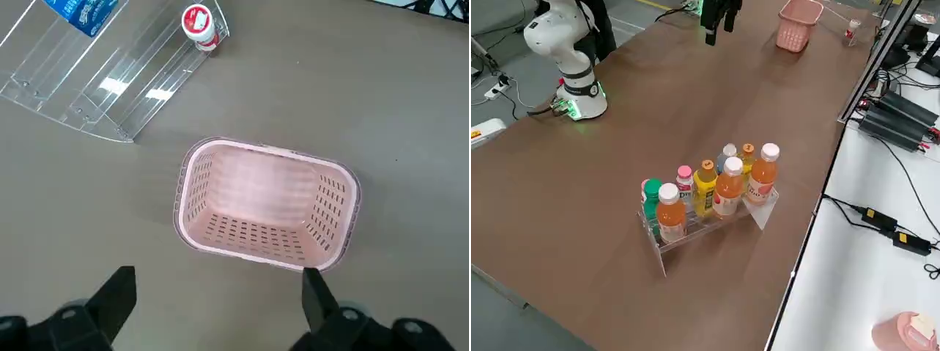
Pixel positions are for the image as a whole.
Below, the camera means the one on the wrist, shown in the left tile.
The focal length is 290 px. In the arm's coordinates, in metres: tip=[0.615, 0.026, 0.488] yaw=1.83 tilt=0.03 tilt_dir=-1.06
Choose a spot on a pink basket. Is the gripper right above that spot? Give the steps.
Pink basket: pixel (264, 150)
Where the gripper would land: (241, 173)
Offset right in the picture ≈ 0.042 m
Offset up in the picture ≈ 0.056 m
Picture right, in the arm's axes = (cos(yaw), sin(yaw)) = (cos(1.83), sin(1.83)) = (-0.256, 0.967)
Picture up, in the arm's axes = (-sin(yaw), cos(yaw)) = (-0.967, -0.256)
Move = offset right × picture right + offset up × picture up = 0.042 × (-0.256, 0.967) + 0.056 × (-0.967, -0.256) = (-0.065, 0.026) m
Target = tip + move = (0.615, 0.026) + (-0.065, 0.026) = (0.550, 0.052) m
Distance to move = √((-0.065)² + 0.026²) = 0.070 m
Lined up (within 0.02 m)? 0.070 ≥ 0.02, so no
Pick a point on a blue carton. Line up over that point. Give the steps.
Blue carton: pixel (80, 11)
Where the gripper would land: (241, 173)
Offset right in the picture ≈ -0.204 m
Offset up in the picture ≈ 0.241 m
Picture right, in the arm's axes = (cos(yaw), sin(yaw)) = (cos(1.83), sin(1.83)) = (-0.256, 0.967)
Picture up, in the arm's axes = (-sin(yaw), cos(yaw)) = (-0.967, -0.256)
Move = offset right × picture right + offset up × picture up = -0.204 × (-0.256, 0.967) + 0.241 × (-0.967, -0.256) = (-0.181, -0.259) m
Target = tip + move = (0.615, 0.026) + (-0.181, -0.259) = (0.434, -0.233) m
Distance to move = √((-0.181)² + (-0.259)²) = 0.316 m
Lined up before the move (within 0.02 m)? 0.316 ≥ 0.02, so no
